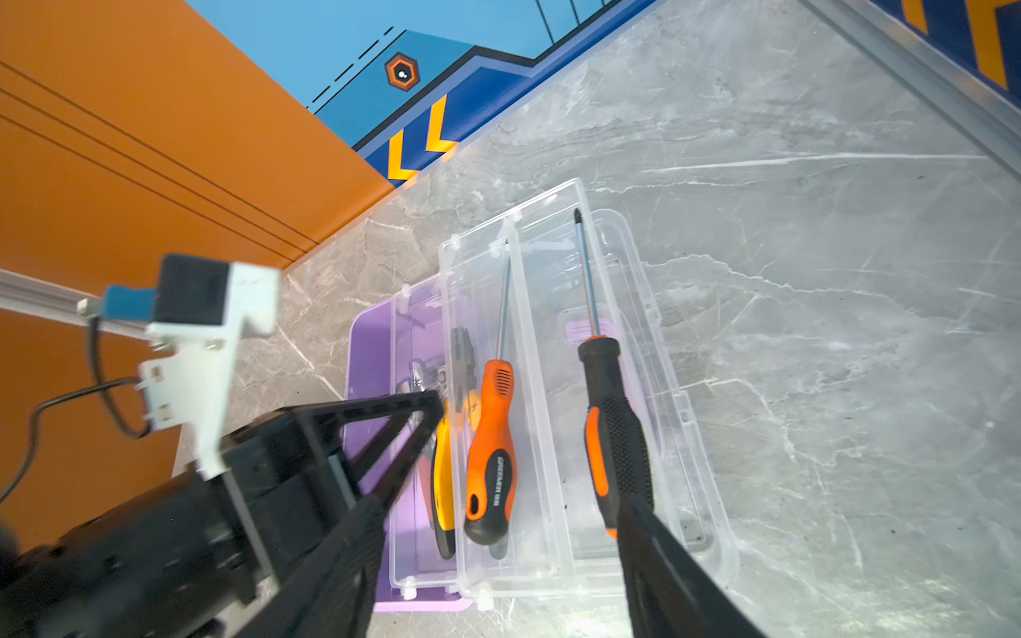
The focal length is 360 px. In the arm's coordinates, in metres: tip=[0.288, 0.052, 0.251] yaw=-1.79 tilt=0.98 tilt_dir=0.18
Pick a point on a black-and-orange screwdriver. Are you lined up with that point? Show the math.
Black-and-orange screwdriver: pixel (612, 431)
Going straight down, the gripper lands at: (602, 493)
Offset right in the picture ≈ 0.008 m
Offset up in the picture ≈ 0.026 m
Picture right, in the arm's axes = (cos(yaw), sin(yaw)) = (cos(-1.79), sin(-1.79)) = (-0.217, -0.976)
Picture up, in the arm's axes = (-sin(yaw), cos(yaw)) = (0.976, -0.217)
Move = offset right × picture right + offset up × picture up = 0.008 × (-0.217, -0.976) + 0.026 × (0.976, -0.217) = (0.024, -0.013) m
New position = tip + move = (0.288, 0.052) + (0.024, -0.013) = (0.312, 0.039) m
Distance to move = √(0.024² + (-0.013)²) = 0.027 m
Lined up (within 0.02 m)? 0.027 ≥ 0.02, so no
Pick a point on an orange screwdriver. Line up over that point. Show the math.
Orange screwdriver: pixel (493, 458)
Going straight down, the gripper lands at: (602, 493)
Offset right in the picture ≈ -0.064 m
Offset up in the picture ≈ 0.016 m
Picture right, in the arm's axes = (cos(yaw), sin(yaw)) = (cos(-1.79), sin(-1.79)) = (-0.217, -0.976)
Picture up, in the arm's axes = (-sin(yaw), cos(yaw)) = (0.976, -0.217)
Move = offset right × picture right + offset up × picture up = -0.064 × (-0.217, -0.976) + 0.016 × (0.976, -0.217) = (0.030, 0.059) m
New position = tip + move = (0.288, 0.052) + (0.030, 0.059) = (0.318, 0.111) m
Distance to move = √(0.030² + 0.059²) = 0.066 m
Lined up before moving (within 0.02 m)? 0.066 ≥ 0.02, so no
